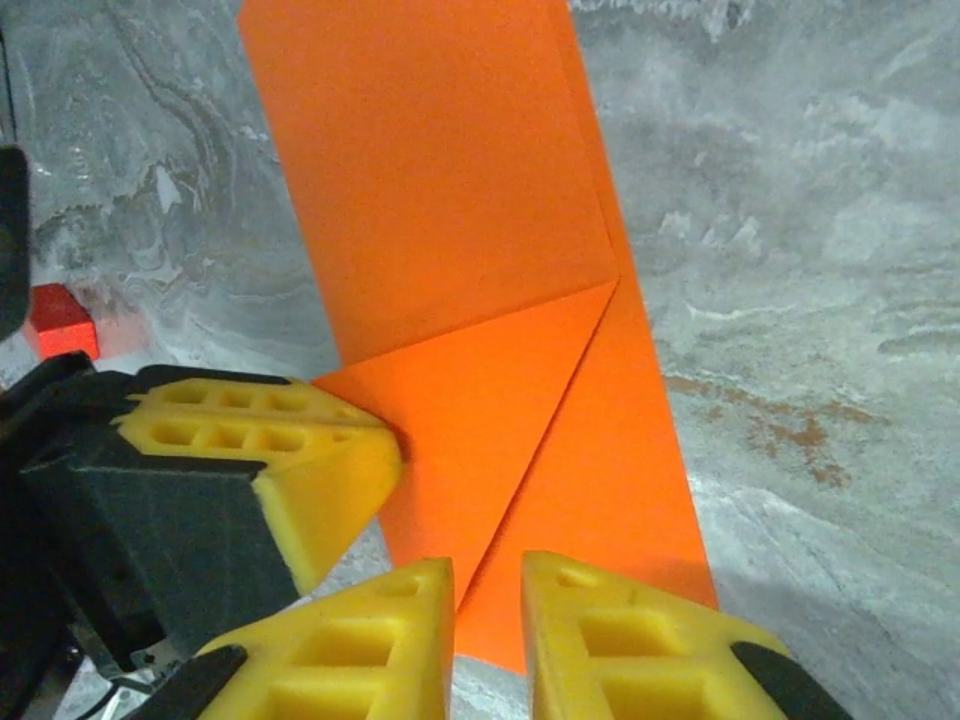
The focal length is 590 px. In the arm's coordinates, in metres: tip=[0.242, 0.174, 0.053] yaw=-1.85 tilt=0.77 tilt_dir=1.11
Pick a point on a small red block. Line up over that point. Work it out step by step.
Small red block: at (57, 329)
Going straight down, the gripper lands at: (619, 487)
Error right in the picture ≈ -0.367 m
Error up in the picture ≈ -0.022 m, after correcting for the viewing angle (in raw pixels, the point is above the landing spot)
Picture right, in the arm's axes = (cos(yaw), sin(yaw)) = (cos(-1.85), sin(-1.85)) = (-0.276, -0.961)
Picture up, in the arm's axes = (-sin(yaw), cos(yaw)) = (0.961, -0.276)
Move = error right · picture right + error up · picture up = -0.367 · (-0.276, -0.961) + (-0.022) · (0.961, -0.276) = (0.080, 0.359) m
Goal = tip + move = (0.242, 0.174) + (0.080, 0.359) = (0.322, 0.533) m
Length of the move = √(0.080² + 0.359²) = 0.368 m
Already lined up (within 0.02 m)? 0.368 ≥ 0.02, so no
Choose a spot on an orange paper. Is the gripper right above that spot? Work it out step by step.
Orange paper: at (435, 123)
Going straight down, the gripper lands at: (619, 487)
Error right in the picture ≈ -0.048 m
Error up in the picture ≈ 0.073 m
Picture right, in the arm's axes = (cos(yaw), sin(yaw)) = (cos(-1.85), sin(-1.85)) = (-0.276, -0.961)
Picture up, in the arm's axes = (-sin(yaw), cos(yaw)) = (0.961, -0.276)
Move = error right · picture right + error up · picture up = -0.048 · (-0.276, -0.961) + 0.073 · (0.961, -0.276) = (0.083, 0.026) m
Goal = tip + move = (0.242, 0.174) + (0.083, 0.026) = (0.325, 0.200) m
Length of the move = √(0.083² + 0.026²) = 0.087 m
Lined up (within 0.02 m)? 0.087 ≥ 0.02, so no
